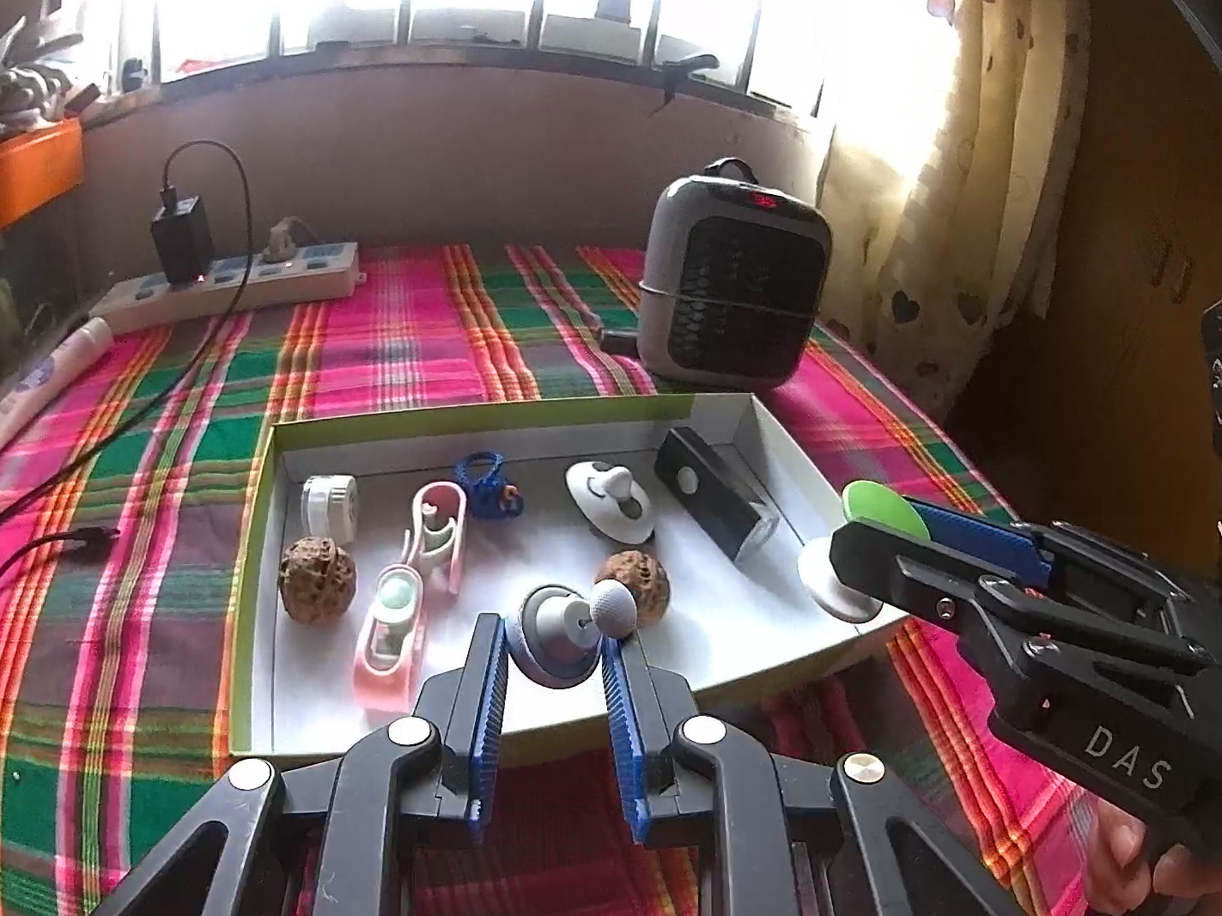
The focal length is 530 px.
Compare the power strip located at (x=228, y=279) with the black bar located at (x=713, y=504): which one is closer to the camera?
The nearer one is the black bar.
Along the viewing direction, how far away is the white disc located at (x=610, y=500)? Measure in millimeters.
Estimated at 215 millimeters.
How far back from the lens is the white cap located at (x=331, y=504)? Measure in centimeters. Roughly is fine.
The depth is 19 centimeters.
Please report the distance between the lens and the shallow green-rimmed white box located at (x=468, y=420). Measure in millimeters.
It's about 233 millimeters away.
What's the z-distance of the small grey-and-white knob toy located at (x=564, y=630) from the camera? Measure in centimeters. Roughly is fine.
It's about 11 centimeters away.
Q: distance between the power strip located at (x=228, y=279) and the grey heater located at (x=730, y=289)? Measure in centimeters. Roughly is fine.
Looks like 38 centimeters.
